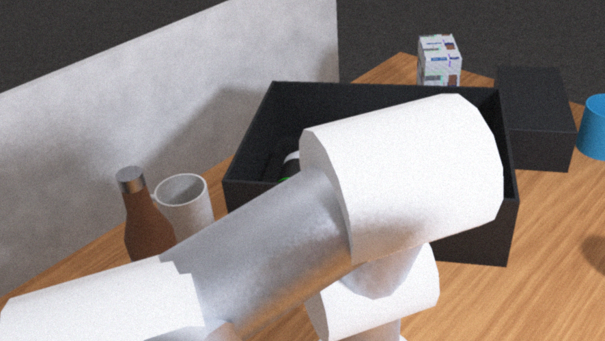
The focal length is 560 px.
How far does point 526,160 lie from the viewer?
0.94m

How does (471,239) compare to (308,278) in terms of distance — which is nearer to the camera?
(308,278)

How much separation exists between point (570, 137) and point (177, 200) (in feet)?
2.07

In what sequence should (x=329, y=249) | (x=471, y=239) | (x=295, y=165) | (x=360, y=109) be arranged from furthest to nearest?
(x=360, y=109) > (x=295, y=165) > (x=471, y=239) > (x=329, y=249)

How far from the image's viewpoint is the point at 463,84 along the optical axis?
120.3 centimetres

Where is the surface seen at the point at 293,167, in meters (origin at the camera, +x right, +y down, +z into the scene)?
(-0.015, -0.004, 0.894)

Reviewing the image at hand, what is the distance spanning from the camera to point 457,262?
795 millimetres

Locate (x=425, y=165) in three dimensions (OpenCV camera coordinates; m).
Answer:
(0.078, -0.003, 0.354)

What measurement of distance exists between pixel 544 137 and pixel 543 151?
0.088 ft

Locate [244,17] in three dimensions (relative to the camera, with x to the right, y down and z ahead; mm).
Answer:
(-127, -336, 1229)

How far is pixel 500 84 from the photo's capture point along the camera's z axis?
1.03 meters

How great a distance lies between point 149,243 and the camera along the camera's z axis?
661 mm

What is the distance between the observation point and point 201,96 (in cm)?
122.3

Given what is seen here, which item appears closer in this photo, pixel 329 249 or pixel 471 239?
pixel 329 249

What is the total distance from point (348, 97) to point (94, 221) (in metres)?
0.57

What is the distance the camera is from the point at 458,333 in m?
0.70

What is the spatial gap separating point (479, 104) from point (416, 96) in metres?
0.11

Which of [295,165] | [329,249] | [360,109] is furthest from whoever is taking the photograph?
[360,109]

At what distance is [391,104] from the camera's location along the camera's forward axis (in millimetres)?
999

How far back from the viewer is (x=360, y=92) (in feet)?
3.27

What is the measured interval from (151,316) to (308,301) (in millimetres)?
248

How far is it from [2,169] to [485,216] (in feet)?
2.81

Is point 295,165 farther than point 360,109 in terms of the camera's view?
No
